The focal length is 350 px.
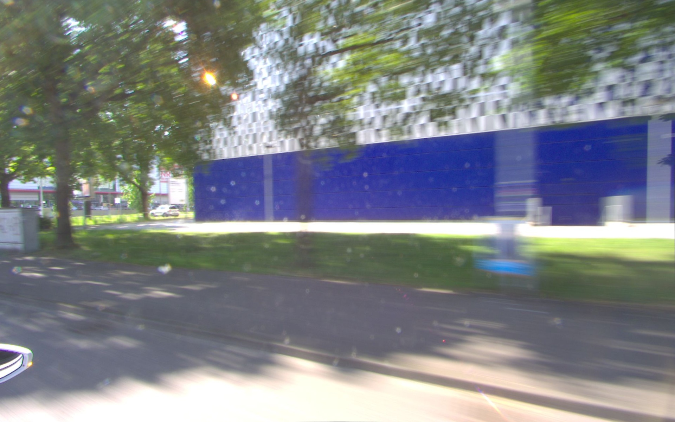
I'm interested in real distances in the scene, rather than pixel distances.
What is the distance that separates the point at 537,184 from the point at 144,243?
61.5 feet

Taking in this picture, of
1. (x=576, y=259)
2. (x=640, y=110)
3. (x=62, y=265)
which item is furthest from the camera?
(x=62, y=265)

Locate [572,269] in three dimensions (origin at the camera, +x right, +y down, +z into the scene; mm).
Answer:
(4940, 1062, 7255)

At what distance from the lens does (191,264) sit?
912cm

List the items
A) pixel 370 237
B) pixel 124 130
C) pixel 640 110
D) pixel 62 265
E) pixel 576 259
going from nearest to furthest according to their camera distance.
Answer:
pixel 640 110, pixel 576 259, pixel 62 265, pixel 370 237, pixel 124 130

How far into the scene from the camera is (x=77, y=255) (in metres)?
11.2

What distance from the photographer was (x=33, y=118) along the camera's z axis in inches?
468

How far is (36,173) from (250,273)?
3066 centimetres

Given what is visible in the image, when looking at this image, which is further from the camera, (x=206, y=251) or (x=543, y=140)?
(x=543, y=140)

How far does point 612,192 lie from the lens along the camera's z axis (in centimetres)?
1682

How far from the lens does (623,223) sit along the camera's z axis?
15868mm

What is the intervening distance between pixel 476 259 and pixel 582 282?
266cm

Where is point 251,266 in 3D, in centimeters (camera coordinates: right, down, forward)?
(-221, 120, 881)

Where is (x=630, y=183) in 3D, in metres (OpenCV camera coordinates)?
(13.99, -1.58, 16.52)

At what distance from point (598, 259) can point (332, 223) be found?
50.1ft

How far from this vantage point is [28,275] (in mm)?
8254

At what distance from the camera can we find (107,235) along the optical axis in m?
16.4

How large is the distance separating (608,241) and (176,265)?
40.4 ft

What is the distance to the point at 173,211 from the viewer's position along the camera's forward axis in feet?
141

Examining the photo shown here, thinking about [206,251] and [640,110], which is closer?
[640,110]

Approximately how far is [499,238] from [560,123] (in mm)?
3890

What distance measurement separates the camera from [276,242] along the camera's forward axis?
41.1ft

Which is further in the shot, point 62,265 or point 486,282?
point 62,265
